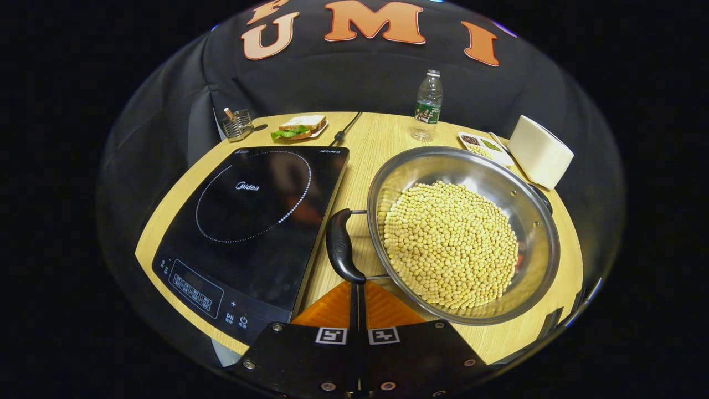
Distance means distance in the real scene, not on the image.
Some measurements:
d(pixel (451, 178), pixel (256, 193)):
296 mm
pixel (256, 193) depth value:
209 mm
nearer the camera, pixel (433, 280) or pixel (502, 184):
Pixel (433, 280)
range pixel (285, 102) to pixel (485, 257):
850 mm
